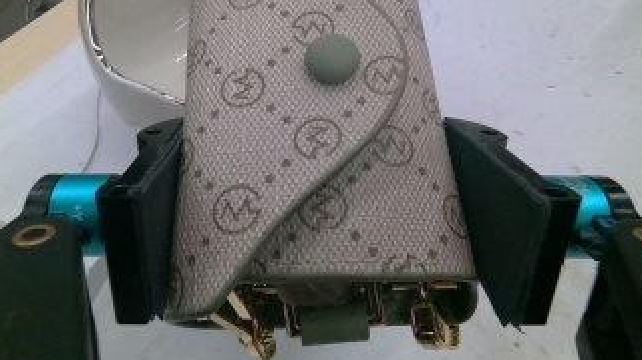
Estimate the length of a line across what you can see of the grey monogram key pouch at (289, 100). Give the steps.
Real span ≈ 4.6 cm
Edge pixels: (186, 114), (431, 82)
Span in the image = √((431 - 186)² + (114 - 82)²) = 247 px
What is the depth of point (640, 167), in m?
0.223
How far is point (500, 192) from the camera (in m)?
0.070
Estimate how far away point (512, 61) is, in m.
0.270
